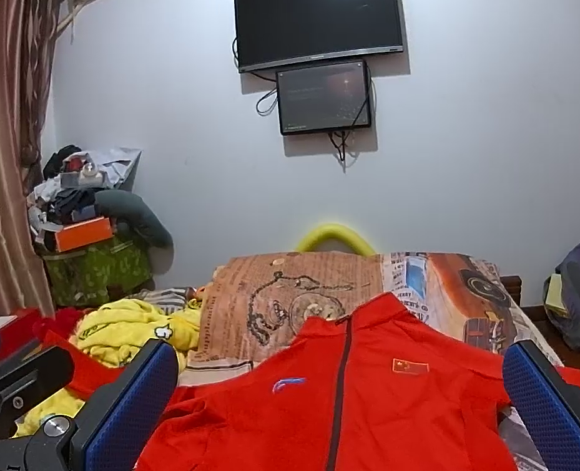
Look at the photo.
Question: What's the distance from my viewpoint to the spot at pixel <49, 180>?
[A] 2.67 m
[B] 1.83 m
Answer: B

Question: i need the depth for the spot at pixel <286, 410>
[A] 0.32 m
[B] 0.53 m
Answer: B

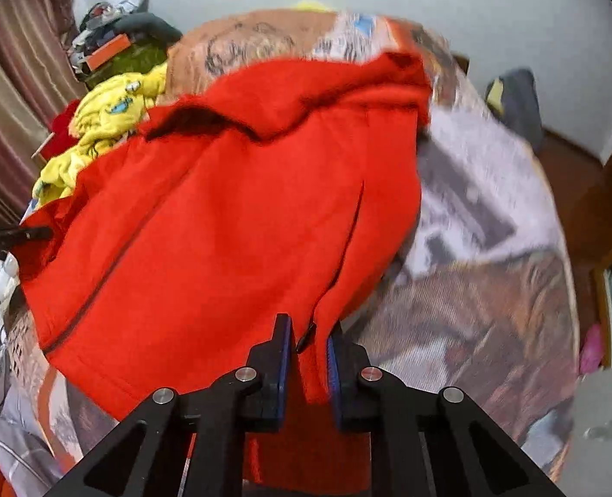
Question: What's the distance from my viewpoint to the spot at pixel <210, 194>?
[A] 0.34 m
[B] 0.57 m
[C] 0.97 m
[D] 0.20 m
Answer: D

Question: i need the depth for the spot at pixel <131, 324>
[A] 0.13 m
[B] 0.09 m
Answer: A

